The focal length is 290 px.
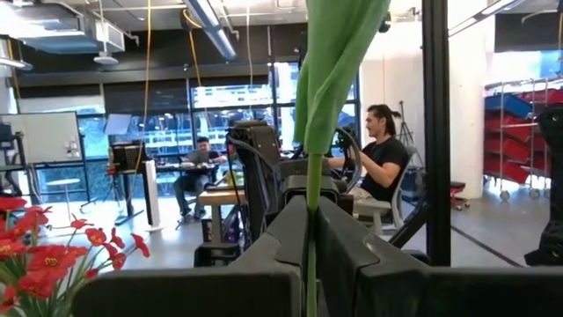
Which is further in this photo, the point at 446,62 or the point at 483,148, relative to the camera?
the point at 483,148

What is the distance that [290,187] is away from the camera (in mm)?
303

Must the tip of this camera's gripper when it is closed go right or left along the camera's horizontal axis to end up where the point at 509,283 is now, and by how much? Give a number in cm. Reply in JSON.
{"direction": "right", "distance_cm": 1.8}

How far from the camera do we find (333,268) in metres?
0.075

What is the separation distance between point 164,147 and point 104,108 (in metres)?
1.112

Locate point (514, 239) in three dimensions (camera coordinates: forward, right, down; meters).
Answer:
(2.779, 2.266, 0.767)

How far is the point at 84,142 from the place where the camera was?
4370 millimetres

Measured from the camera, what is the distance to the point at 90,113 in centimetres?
436.5

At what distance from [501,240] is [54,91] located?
20.134 feet

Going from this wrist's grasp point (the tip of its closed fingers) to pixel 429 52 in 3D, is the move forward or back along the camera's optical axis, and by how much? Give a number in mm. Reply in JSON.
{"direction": "forward", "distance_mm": 411}

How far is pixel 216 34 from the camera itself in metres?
3.182

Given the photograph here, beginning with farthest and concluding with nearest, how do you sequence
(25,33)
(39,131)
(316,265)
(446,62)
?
(39,131) → (25,33) → (446,62) → (316,265)

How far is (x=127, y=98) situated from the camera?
4359 millimetres

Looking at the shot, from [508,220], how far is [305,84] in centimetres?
414.2

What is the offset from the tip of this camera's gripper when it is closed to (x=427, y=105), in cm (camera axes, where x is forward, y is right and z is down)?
(41.9, 25.8, -12.3)

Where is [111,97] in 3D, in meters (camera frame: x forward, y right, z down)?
(4.351, -2.664, -0.983)

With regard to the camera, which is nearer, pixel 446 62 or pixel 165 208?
pixel 446 62

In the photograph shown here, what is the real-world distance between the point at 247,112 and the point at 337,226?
14.763 feet

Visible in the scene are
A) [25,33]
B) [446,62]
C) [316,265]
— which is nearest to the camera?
[316,265]

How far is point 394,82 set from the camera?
4318mm

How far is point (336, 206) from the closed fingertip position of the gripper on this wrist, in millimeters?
17

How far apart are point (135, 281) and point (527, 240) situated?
3650 mm

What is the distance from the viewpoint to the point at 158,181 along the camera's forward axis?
4060mm

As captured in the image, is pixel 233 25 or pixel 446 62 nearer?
pixel 446 62

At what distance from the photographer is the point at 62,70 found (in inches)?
168.48

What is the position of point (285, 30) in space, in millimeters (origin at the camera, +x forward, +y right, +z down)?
(4487, 17, -2065)

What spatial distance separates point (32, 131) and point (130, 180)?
61.47 inches
